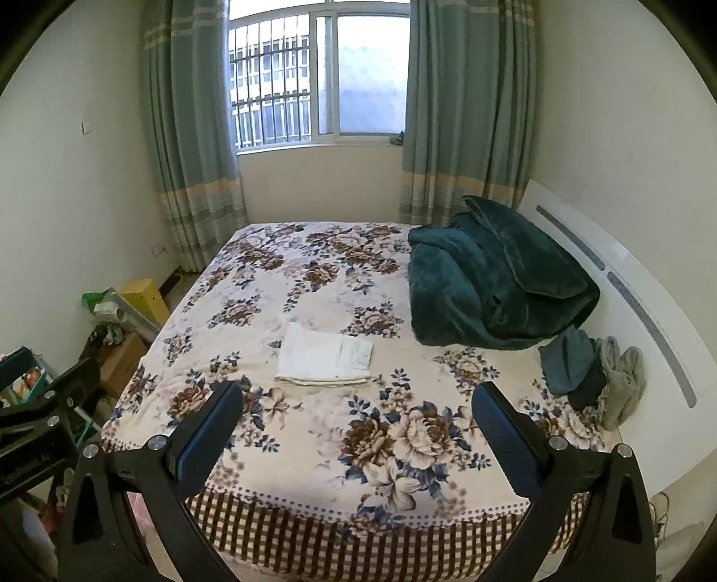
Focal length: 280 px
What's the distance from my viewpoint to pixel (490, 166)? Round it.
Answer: 148 cm
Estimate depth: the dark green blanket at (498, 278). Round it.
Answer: 89 cm
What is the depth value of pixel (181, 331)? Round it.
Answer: 98 cm
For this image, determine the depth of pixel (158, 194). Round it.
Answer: 174 cm
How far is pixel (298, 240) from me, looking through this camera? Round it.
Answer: 150 cm
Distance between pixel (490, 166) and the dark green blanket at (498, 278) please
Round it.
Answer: 105 cm
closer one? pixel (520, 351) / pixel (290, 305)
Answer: pixel (520, 351)
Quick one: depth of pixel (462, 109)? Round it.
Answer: 128 cm
